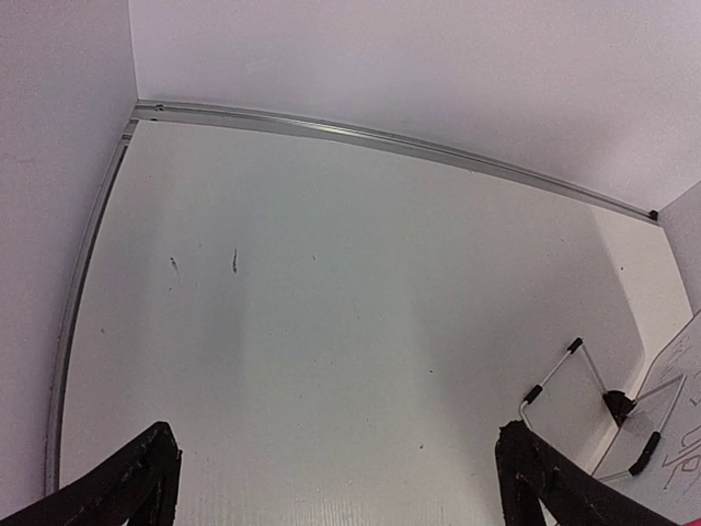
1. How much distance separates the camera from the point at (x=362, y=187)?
Approx. 45.7 cm.
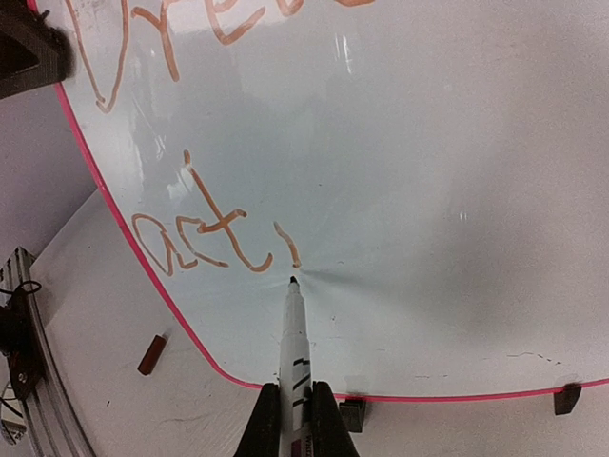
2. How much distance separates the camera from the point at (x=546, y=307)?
Approx. 12.6 cm.
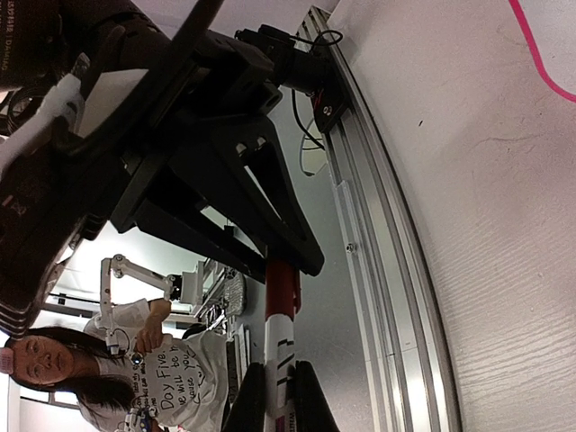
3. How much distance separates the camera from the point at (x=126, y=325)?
Approx. 87.1 cm.
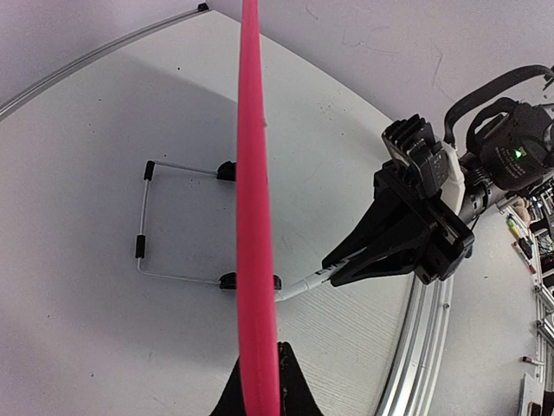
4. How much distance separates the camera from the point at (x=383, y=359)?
Approx. 35.9 cm.
